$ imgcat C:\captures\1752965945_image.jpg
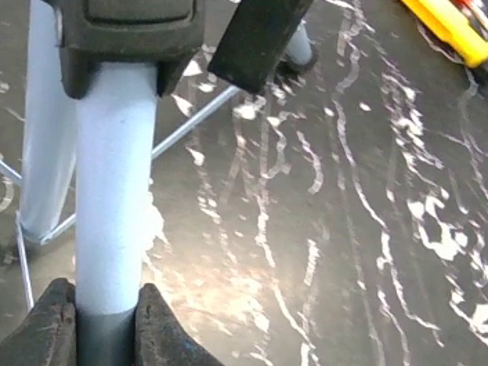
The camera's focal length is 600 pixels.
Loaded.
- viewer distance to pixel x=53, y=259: 31 centimeters
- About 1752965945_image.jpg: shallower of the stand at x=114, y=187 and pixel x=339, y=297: the stand at x=114, y=187
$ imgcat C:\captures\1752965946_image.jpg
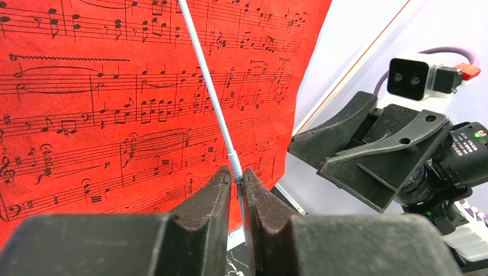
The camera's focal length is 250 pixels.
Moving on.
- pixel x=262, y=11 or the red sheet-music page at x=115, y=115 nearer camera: the red sheet-music page at x=115, y=115
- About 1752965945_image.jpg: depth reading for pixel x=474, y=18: 47 centimeters
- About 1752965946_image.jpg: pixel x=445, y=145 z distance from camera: 25 centimeters
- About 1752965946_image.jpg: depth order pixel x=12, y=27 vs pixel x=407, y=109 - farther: pixel x=407, y=109
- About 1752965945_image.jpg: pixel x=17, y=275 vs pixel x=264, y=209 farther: pixel x=264, y=209
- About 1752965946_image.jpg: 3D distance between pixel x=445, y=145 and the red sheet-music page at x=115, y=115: 30 centimeters
